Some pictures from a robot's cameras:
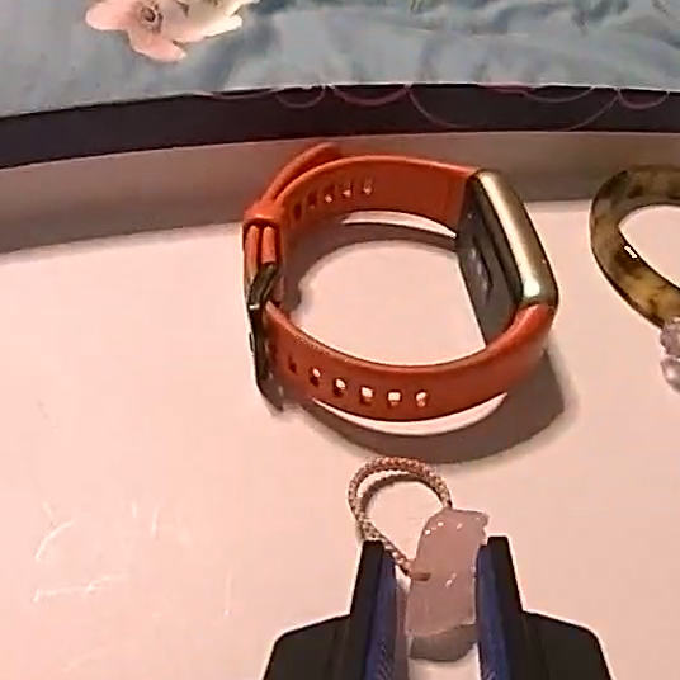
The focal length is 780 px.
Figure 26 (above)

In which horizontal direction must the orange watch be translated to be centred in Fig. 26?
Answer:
left
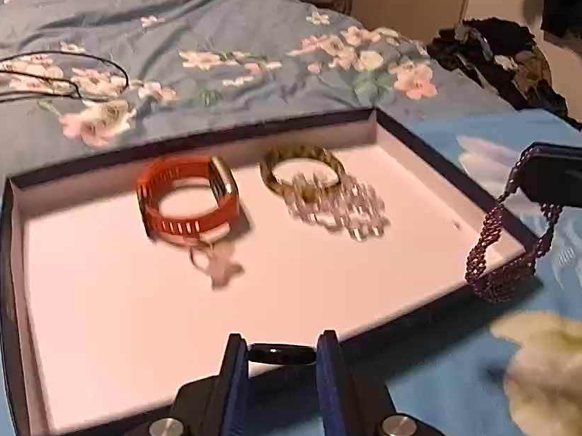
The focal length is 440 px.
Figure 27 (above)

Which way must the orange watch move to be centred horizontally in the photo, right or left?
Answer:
right
